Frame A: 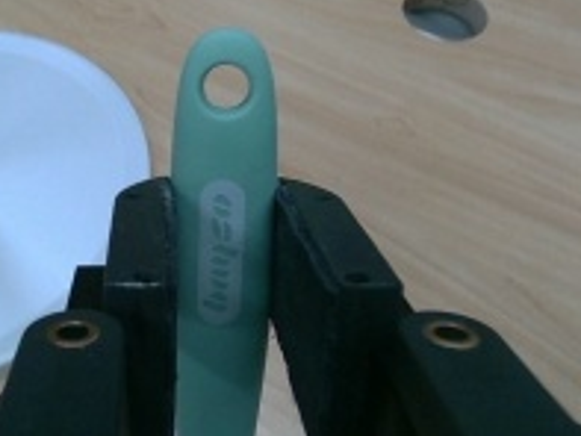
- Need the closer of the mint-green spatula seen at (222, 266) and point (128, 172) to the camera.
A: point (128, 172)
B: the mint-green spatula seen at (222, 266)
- B
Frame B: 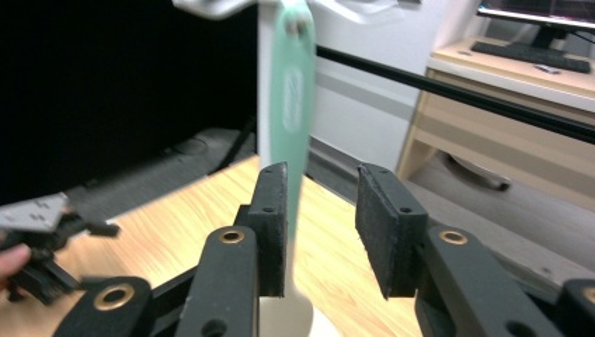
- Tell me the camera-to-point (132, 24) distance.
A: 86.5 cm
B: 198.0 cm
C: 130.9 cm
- C
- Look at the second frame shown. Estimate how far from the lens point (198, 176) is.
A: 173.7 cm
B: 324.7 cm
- A
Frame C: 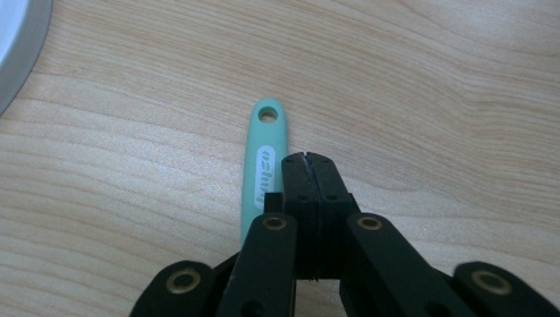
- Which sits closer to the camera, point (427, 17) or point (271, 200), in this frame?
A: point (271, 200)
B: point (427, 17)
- A
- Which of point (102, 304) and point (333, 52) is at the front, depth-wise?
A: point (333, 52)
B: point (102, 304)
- B
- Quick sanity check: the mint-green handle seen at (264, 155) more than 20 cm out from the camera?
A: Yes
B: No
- B
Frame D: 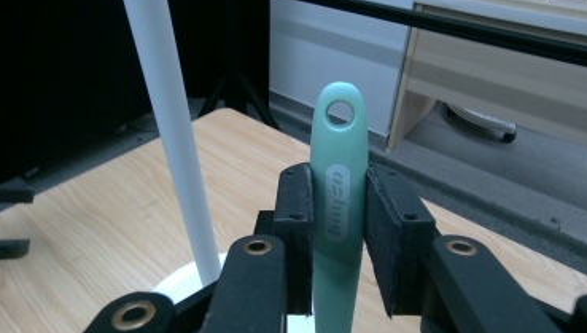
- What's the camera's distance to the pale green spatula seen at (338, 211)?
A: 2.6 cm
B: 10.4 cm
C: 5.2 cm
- B
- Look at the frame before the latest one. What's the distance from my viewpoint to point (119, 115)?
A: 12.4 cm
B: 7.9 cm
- A
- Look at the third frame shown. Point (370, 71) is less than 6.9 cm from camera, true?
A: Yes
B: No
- B
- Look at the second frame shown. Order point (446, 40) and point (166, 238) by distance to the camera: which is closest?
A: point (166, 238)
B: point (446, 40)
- A
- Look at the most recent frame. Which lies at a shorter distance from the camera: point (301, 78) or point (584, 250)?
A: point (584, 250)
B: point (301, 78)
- A
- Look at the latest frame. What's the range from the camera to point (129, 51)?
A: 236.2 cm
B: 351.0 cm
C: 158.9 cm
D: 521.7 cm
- C
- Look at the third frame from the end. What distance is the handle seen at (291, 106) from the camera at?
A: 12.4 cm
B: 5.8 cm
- A
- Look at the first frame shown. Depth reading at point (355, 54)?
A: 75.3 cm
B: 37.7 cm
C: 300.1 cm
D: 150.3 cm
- B
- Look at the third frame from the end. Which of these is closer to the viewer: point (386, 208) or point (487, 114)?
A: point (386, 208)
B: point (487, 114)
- A
